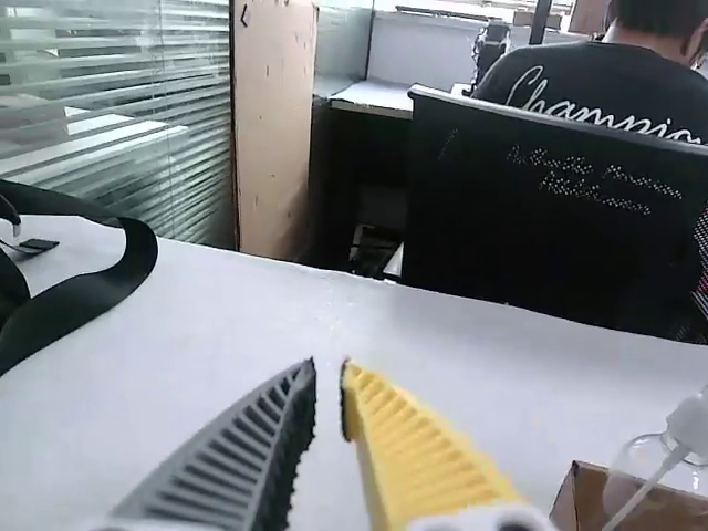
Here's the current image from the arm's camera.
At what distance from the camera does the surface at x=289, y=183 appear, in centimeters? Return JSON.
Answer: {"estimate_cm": 138.7}
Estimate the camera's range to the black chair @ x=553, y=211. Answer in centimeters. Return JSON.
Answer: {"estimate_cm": 51.5}
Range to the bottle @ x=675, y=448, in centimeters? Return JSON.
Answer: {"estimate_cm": 20.7}
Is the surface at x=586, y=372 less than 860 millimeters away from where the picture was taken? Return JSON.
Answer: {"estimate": true}
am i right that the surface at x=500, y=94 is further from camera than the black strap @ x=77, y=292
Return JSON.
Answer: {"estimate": true}
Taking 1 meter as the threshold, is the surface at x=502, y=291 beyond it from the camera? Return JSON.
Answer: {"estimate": false}
